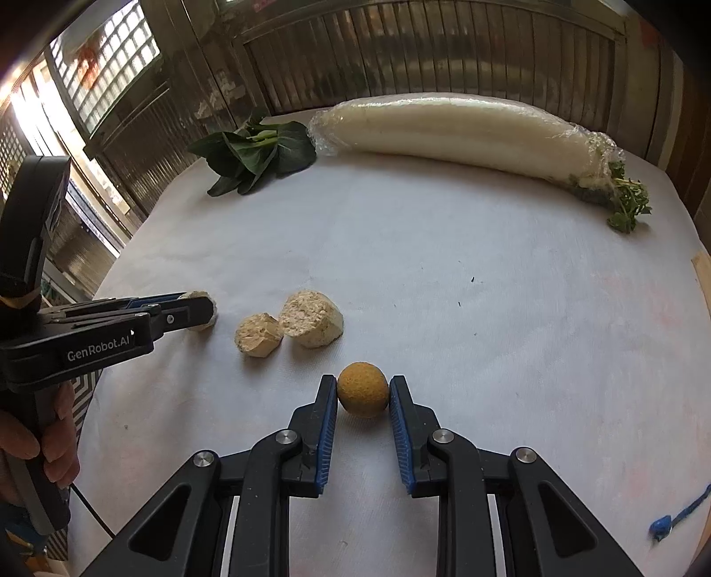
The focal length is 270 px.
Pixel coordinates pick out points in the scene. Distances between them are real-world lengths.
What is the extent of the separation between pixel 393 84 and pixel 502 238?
0.352 metres

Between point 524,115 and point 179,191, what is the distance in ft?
1.627

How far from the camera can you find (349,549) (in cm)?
9.3

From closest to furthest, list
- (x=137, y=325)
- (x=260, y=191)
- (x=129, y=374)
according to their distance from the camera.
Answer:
(x=137, y=325) → (x=129, y=374) → (x=260, y=191)

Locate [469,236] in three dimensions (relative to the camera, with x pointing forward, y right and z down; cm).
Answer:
(16.9, 7.5, -5.3)

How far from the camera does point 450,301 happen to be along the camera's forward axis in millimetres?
148

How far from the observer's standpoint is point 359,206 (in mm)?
209

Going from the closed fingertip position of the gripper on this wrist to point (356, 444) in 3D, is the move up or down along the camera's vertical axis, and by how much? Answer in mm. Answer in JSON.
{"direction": "down", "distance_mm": 25}

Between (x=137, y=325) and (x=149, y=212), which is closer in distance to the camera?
(x=137, y=325)

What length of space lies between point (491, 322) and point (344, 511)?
122mm

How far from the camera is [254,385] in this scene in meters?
0.148

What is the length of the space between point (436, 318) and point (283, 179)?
231mm

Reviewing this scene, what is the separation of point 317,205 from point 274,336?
0.425 ft

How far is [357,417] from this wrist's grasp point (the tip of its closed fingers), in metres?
0.014

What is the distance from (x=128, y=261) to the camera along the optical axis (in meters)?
0.290

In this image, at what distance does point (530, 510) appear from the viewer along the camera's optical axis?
4.3 cm

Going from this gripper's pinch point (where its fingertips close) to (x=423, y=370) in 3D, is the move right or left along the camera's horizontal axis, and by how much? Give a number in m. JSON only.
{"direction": "right", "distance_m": 0.032}

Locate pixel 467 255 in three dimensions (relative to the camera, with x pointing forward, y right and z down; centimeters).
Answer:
(16.1, 7.0, -3.8)

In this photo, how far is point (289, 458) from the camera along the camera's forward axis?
0.235 ft

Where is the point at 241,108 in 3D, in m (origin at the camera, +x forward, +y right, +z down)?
(0.400, -0.235, -0.417)

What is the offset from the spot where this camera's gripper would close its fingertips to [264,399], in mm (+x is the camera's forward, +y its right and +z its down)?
(13, -53, 11)

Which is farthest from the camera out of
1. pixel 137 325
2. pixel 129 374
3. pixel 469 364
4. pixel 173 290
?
pixel 173 290

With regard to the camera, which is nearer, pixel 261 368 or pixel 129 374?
pixel 261 368

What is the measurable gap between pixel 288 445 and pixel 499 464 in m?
0.065

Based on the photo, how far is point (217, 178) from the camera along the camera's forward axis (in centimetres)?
33.5

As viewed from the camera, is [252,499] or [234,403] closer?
[252,499]

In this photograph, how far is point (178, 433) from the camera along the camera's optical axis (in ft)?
0.461
